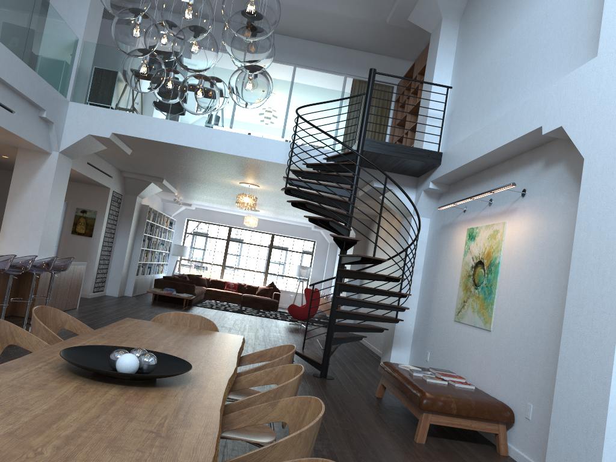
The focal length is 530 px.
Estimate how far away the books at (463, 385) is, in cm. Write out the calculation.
Endpoints: (448, 382), (475, 386)
Actual size ≈ 28.4 cm
Size in pixels = √((475 - 448)² + (386 - 382)²) = 27 px
Distance from the camera = focal length · actual size / size in pixels = 530 · 28.4 / 27 = 557.5 cm
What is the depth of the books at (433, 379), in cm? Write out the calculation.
Endpoints: (422, 378), (447, 382)
Actual size ≈ 26.7 cm
Size in pixels = √((447 - 422)² + (382 - 378)²) = 25 px
Distance from the camera = focal length · actual size / size in pixels = 530 · 26.7 / 25 = 566.0 cm
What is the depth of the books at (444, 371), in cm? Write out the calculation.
Endpoints: (429, 369), (456, 374)
Actual size ≈ 32.1 cm
Size in pixels = √((456 - 429)² + (374 - 369)²) = 27 px
Distance from the camera = focal length · actual size / size in pixels = 530 · 32.1 / 27 = 630.1 cm
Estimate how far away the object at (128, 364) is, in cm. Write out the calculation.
Endpoints: (115, 363), (139, 363)
Actual size ≈ 10.5 cm
Size in pixels = 139 - 115 = 24 px
Distance from the camera = focal length · actual size / size in pixels = 530 · 10.5 / 24 = 231.9 cm
